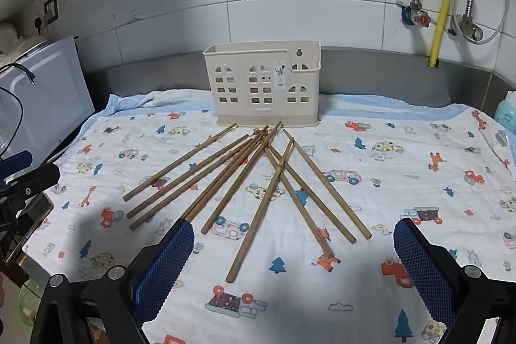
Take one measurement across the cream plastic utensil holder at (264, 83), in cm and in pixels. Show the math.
Actual size ≈ 15.3 cm
Edges: (262, 41), (262, 125)
Size in pixels = 125 − 41 = 84 px
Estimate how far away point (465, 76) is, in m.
0.459
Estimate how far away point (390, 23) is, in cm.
44.3
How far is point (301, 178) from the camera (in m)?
0.336
